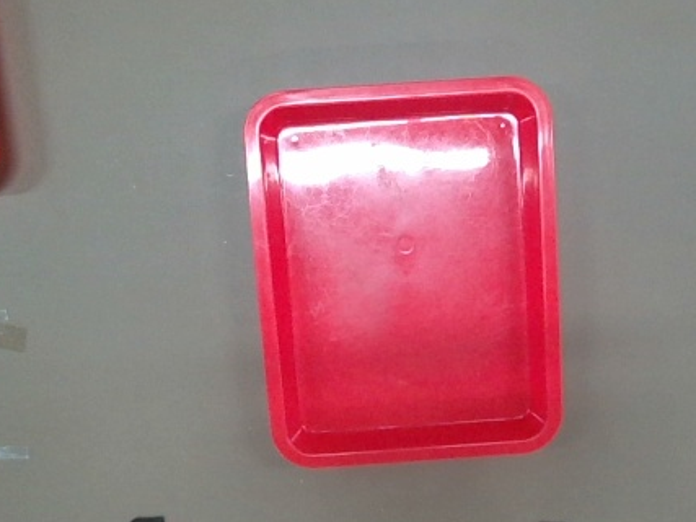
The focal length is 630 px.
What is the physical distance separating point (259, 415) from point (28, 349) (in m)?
0.226

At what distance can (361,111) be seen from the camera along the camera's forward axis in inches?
22.17

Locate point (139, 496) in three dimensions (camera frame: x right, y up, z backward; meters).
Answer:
(-0.202, -0.229, -0.613)

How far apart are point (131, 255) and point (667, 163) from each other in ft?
1.637

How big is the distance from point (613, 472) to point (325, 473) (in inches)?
11.00

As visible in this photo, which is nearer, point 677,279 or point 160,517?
point 677,279

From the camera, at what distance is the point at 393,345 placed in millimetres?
586

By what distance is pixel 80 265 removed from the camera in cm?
60.4

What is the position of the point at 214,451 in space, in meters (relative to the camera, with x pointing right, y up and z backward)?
(-0.127, -0.183, -0.605)

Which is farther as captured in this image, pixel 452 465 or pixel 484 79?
pixel 452 465

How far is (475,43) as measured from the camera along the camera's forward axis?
1.858 feet

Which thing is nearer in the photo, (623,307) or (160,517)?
(623,307)

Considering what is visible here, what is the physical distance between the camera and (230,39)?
22.92 inches

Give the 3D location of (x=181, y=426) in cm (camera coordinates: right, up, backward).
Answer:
(-15.8, -15.8, -60.6)

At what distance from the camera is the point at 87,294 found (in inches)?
23.82

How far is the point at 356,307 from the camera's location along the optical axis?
1.925 feet

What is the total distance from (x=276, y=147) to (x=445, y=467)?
0.338m

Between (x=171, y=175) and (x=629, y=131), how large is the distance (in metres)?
0.417

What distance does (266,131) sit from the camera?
563 millimetres

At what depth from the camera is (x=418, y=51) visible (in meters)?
0.571

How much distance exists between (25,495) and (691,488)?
25.55 inches
